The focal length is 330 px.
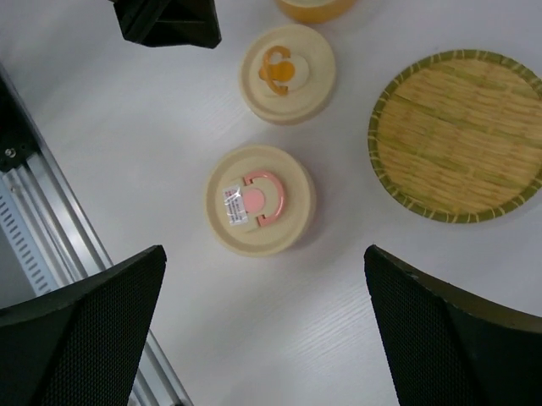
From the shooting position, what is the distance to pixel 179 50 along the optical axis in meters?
0.436

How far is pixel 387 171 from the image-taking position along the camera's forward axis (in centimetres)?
35.3

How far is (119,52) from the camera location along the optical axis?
1.501 feet

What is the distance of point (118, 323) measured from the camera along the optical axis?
0.105 m

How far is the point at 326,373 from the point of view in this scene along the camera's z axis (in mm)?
377

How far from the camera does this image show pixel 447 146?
0.349 m

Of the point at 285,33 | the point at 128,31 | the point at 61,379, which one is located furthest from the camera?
the point at 285,33

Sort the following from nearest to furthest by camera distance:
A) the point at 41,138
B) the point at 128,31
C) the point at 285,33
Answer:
1. the point at 128,31
2. the point at 285,33
3. the point at 41,138

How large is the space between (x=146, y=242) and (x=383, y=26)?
39.2 centimetres

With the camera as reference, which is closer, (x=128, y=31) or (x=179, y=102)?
(x=128, y=31)

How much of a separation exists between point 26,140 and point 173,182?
9.55 inches

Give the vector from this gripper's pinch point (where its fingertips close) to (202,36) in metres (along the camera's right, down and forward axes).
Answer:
(-0.049, -0.151, 0.107)

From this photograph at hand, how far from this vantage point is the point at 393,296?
4.61 inches

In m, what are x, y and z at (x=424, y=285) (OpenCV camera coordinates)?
(0.046, 0.024, 0.099)

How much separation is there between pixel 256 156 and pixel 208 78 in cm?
15.5

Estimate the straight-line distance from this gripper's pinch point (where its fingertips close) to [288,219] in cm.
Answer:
18.1

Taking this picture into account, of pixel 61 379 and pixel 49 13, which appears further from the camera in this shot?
pixel 49 13

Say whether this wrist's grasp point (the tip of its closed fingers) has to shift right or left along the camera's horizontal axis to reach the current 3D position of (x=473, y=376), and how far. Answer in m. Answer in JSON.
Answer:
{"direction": "right", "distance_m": 0.048}

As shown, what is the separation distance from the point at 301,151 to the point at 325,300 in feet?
0.576

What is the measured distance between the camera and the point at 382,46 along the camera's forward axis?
0.375 metres

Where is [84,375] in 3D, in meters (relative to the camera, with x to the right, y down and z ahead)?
(-0.049, 0.045, 0.086)

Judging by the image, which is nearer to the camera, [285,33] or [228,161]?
[228,161]

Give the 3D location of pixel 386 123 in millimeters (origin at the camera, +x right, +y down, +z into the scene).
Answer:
(125, -89, 356)

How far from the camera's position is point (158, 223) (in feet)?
1.423

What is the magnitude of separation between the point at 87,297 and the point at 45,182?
485 millimetres

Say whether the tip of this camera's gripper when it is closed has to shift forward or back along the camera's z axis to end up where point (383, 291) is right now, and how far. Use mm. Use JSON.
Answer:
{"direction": "back", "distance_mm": 22}

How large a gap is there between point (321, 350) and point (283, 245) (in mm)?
146
